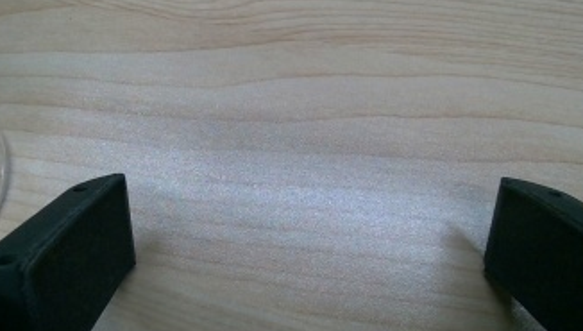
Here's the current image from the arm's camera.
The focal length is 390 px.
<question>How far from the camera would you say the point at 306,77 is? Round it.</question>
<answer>Approximately 12 cm</answer>
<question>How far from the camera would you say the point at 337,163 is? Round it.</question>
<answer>Approximately 11 cm</answer>
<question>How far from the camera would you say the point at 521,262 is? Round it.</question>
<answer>Approximately 8 cm</answer>
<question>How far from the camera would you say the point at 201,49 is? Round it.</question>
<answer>Approximately 13 cm</answer>
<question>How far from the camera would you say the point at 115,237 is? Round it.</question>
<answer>Approximately 7 cm</answer>
